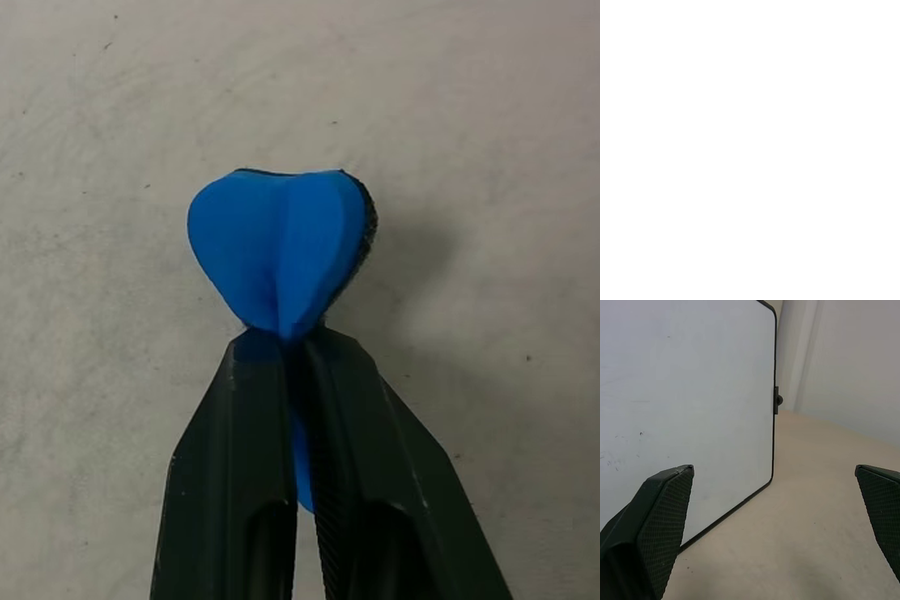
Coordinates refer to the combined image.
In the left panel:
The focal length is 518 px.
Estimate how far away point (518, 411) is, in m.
0.099
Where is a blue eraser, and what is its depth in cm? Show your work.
Position in the image: (281, 245)
Edges: (209, 187), (344, 283)
Size in the image = sqrt((344 - 209)^2 + (283 - 187)^2) = 166 px
True size ≈ 3.1 cm
Distance from the camera = focal length * true size / size in the image = 518 * 3.1 / 166 = 9.7 cm
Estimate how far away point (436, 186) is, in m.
0.120
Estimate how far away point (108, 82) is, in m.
0.166
